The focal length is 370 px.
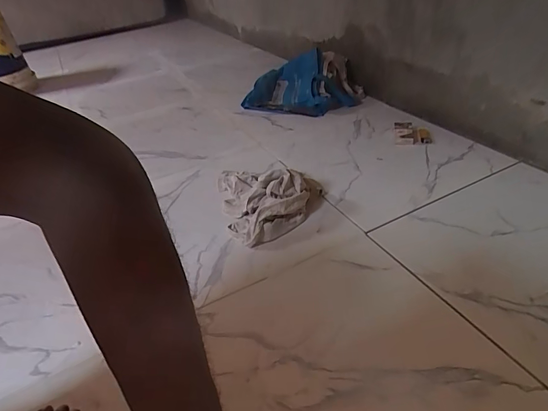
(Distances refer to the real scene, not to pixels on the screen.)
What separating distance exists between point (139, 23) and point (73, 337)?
2.092 meters

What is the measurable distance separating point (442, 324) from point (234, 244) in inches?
16.69

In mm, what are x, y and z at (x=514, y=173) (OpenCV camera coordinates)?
(605, -81, 943)

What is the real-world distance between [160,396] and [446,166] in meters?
0.946

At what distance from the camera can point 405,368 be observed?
1.827 feet

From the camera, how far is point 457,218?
81.7 centimetres

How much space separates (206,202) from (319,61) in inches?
30.15

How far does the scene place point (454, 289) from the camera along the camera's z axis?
2.183ft

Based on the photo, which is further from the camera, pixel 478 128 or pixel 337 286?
pixel 478 128

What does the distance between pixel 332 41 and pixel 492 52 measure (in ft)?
2.584

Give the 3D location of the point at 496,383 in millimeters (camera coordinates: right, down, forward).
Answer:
(314, 250, 529)

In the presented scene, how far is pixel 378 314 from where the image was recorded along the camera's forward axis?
642 mm

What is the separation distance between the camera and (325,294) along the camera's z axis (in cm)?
68.3

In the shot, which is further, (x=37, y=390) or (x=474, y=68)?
(x=474, y=68)

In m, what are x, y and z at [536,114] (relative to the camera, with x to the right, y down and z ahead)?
(0.636, -0.221, 0.909)

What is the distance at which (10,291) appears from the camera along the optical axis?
2.403 feet

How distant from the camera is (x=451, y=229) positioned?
79.3cm

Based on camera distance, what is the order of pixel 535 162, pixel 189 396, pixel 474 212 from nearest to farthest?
1. pixel 189 396
2. pixel 474 212
3. pixel 535 162

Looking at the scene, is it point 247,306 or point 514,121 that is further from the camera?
point 514,121

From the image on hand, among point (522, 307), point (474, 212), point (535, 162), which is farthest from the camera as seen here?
point (535, 162)

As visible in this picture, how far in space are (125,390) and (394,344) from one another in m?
0.459

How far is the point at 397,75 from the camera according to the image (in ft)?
4.671

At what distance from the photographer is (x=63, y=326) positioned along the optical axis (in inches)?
26.01
